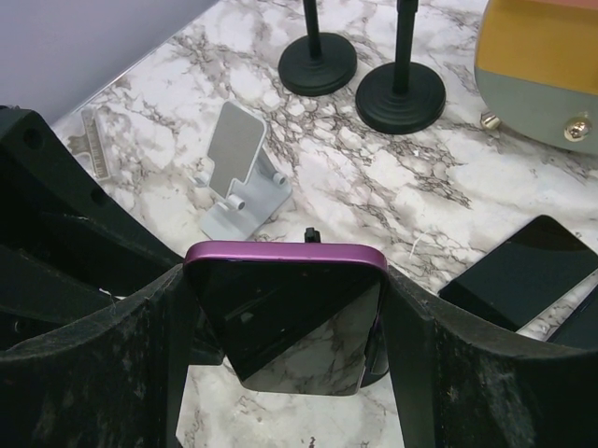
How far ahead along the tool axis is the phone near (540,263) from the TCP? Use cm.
11.6 cm.
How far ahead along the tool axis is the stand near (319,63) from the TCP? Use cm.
41.6 cm.
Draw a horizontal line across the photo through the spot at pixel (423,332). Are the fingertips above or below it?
Above.
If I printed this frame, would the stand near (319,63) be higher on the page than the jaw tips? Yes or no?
Yes.
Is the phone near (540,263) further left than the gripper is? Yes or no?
No.
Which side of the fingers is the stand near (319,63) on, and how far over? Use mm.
Right by 32 mm.
